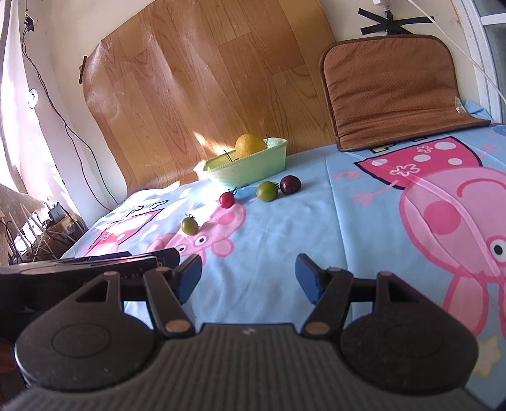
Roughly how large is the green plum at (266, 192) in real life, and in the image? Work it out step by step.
Actual size ≈ 2.9 cm
Edge pixels: (264, 201), (270, 181)
Size in pixels = √((270 - 264)² + (201 - 181)²) = 21 px
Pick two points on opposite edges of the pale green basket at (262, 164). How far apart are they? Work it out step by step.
Actual size ≈ 15.0 cm
Edge pixels: (209, 178), (285, 151)
Size in pixels = √((285 - 209)² + (178 - 151)²) = 81 px
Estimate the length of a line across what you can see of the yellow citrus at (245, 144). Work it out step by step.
Actual size ≈ 5.6 cm
Edge pixels: (235, 148), (261, 139)
Size in pixels = √((261 - 235)² + (148 - 139)²) = 28 px
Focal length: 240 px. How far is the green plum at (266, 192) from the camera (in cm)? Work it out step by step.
Depth = focal length × actual size / size in pixels = 240 × 2.9 / 21 = 33.1 cm
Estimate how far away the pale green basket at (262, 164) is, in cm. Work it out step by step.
Depth = focal length × actual size / size in pixels = 240 × 15.0 / 81 = 44.4 cm
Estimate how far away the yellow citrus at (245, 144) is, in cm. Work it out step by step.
Depth = focal length × actual size / size in pixels = 240 × 5.6 / 28 = 48.0 cm
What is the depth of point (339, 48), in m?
0.42
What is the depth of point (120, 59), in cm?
53.9
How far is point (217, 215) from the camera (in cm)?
36.2
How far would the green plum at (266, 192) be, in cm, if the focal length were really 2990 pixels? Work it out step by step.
Depth = focal length × actual size / size in pixels = 2990 × 2.9 / 21 = 412.9 cm
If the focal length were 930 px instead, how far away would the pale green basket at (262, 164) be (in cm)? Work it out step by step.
Depth = focal length × actual size / size in pixels = 930 × 15.0 / 81 = 172.2 cm
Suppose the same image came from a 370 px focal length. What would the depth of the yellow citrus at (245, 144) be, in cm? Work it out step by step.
Depth = focal length × actual size / size in pixels = 370 × 5.6 / 28 = 74.0 cm
